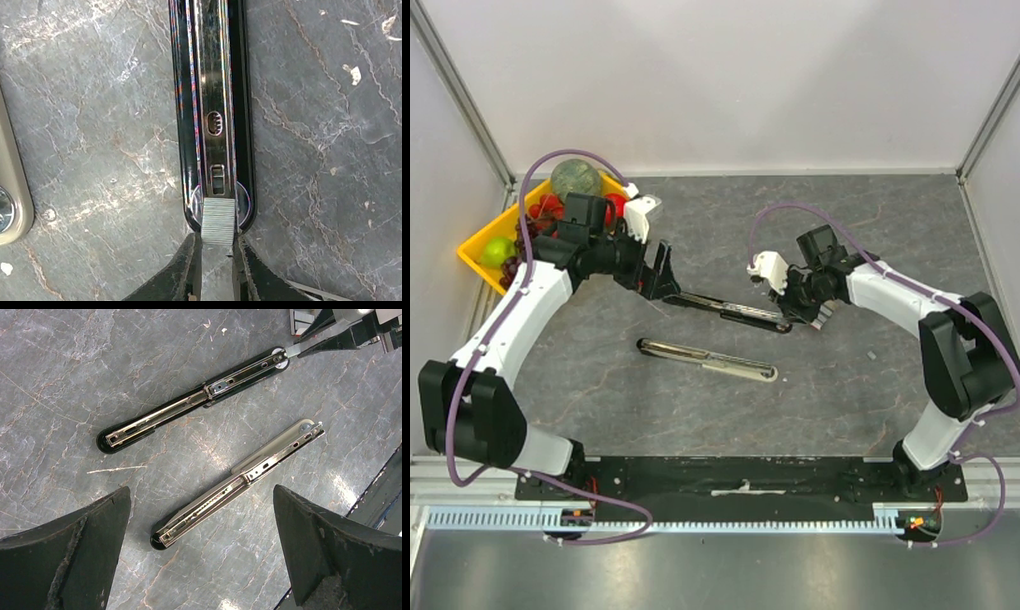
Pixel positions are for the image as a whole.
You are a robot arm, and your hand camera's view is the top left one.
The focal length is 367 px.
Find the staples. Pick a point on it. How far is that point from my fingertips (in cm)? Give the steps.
Where the fingertips would meet: at (216, 242), depth ≈ 14.9 cm
Staples: at (219, 230), depth ≈ 13.7 cm
Ahead = object depth - fingertip depth = 13.7 - 14.9 = -1.2 cm
Right of the fingertips ≈ 0.1 cm
Down from the fingertips ≈ -0.6 cm
Distance = sqrt(ahead^2 + right^2 + down^2) = sqrt((-1.2)^2 + 0.1^2 + (-0.6)^2) = 1.3 cm
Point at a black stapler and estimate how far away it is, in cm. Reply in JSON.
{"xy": [213, 95], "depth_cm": 14.6}
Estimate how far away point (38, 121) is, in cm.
17.3
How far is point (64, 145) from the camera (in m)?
0.177
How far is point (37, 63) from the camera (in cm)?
16.6
